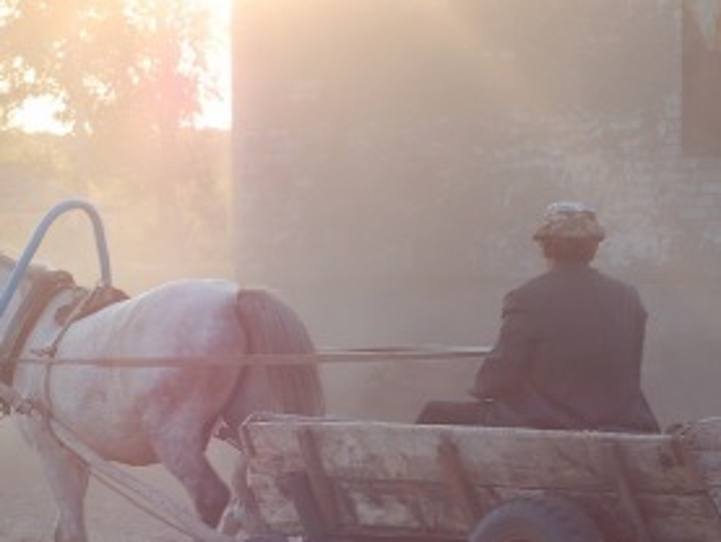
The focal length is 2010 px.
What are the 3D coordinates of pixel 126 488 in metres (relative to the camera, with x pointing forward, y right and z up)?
(10.79, -1.27, -1.18)

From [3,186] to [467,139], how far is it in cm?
3406

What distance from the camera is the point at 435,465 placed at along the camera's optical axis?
8036mm

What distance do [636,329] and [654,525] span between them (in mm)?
1166

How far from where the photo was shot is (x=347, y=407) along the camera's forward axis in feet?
58.8

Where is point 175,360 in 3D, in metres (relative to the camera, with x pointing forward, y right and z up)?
(10.35, -0.96, -0.46)

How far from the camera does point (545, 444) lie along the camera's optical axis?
7.57 m

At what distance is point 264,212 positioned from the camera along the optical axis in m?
19.1

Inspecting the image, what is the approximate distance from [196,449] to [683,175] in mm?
8992

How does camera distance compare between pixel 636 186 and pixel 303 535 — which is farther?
pixel 636 186

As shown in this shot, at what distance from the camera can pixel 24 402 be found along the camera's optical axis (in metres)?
11.4

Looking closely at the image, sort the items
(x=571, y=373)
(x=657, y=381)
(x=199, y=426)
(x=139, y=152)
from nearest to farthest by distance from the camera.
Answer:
(x=571, y=373)
(x=199, y=426)
(x=657, y=381)
(x=139, y=152)

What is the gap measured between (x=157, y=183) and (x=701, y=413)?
31685mm

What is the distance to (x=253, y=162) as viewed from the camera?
19.1 metres

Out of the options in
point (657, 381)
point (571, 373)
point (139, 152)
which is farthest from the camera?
point (139, 152)

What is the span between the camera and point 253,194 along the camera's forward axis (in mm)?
19098

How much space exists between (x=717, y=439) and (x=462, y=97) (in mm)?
11928

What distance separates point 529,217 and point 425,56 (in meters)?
1.81

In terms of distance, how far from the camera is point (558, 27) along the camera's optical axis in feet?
61.1

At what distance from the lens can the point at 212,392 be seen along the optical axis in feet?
34.5

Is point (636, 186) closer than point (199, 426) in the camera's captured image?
No

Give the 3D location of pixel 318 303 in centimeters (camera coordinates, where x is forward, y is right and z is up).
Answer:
(1905, -40, -31)

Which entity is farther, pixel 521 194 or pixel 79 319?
pixel 521 194
